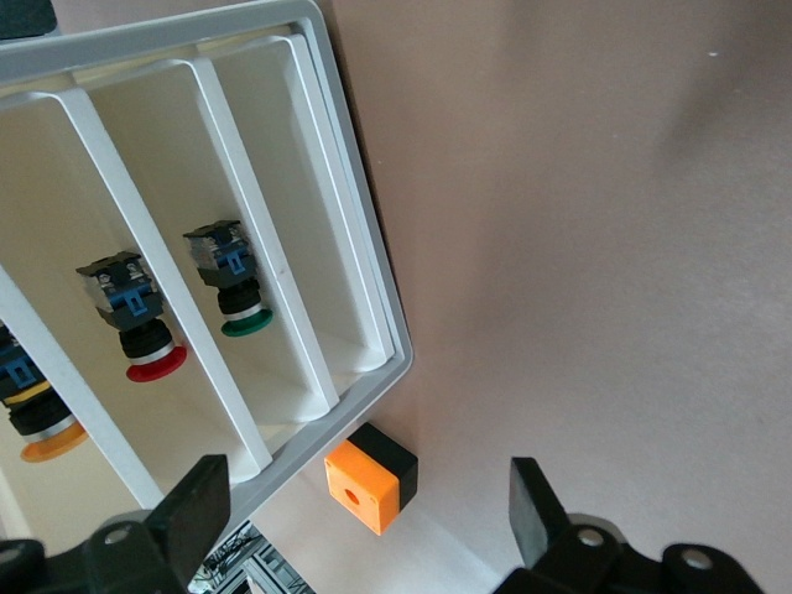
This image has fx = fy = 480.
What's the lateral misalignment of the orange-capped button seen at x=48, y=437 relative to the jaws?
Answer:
18.1 centimetres to the left.
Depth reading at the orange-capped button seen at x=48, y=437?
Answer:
25.9 centimetres.
